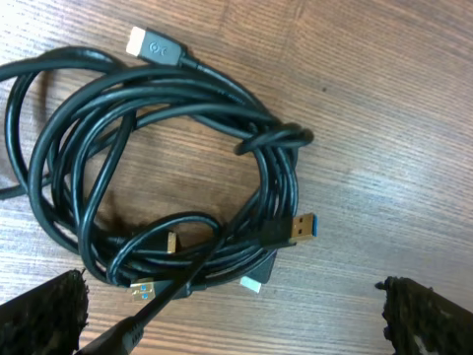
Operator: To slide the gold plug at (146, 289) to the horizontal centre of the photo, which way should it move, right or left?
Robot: right
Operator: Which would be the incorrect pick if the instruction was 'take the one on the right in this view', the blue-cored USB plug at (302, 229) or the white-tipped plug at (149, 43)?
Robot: the white-tipped plug
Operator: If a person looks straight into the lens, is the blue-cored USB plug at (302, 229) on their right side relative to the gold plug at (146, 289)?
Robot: no
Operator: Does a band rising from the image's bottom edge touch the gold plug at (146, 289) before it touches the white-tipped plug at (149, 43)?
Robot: yes
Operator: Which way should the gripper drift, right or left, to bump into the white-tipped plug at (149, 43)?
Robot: left
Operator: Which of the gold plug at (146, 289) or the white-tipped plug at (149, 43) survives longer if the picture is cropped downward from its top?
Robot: the gold plug
